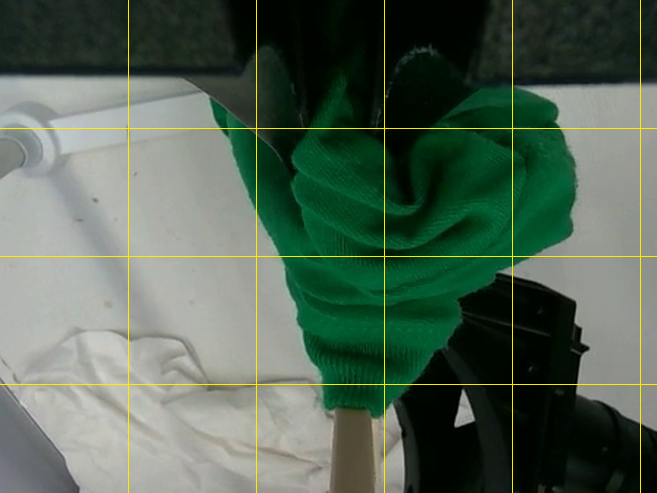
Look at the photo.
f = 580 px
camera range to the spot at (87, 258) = 21 inches
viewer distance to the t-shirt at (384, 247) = 4 inches
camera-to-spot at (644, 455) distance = 11 inches
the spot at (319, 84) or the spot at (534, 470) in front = The spot at (319, 84)
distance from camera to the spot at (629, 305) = 22 inches
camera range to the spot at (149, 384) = 23 inches
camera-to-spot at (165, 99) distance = 18 inches
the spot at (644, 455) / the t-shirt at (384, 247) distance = 9 inches
